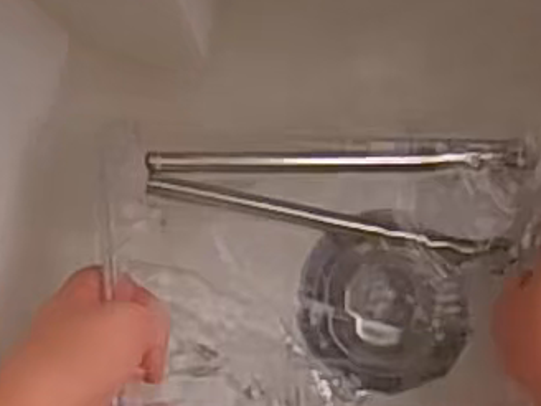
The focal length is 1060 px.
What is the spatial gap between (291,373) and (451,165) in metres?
0.148

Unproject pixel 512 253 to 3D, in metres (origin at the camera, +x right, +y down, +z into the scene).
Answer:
(0.132, 0.028, 0.578)

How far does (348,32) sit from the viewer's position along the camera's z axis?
634 mm

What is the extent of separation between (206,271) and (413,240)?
118 mm

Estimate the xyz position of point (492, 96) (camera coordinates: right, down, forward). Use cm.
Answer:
(12.9, -6.2, 62.4)

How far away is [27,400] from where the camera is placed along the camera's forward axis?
1.520 ft

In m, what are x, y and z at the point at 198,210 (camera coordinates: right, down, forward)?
(-0.041, 0.004, 0.601)

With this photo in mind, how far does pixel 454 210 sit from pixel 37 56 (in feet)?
0.818

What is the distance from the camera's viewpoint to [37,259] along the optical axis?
25.16 inches

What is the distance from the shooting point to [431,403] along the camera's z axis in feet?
2.126

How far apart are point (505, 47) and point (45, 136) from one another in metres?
0.269

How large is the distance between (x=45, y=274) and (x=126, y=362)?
160 mm

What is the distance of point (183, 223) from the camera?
0.601 m

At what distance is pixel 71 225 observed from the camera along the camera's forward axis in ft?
2.159

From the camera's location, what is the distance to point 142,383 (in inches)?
21.38

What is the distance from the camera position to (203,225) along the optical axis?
603mm

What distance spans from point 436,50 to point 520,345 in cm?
18.4

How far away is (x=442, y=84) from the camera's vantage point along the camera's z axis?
25.03 inches
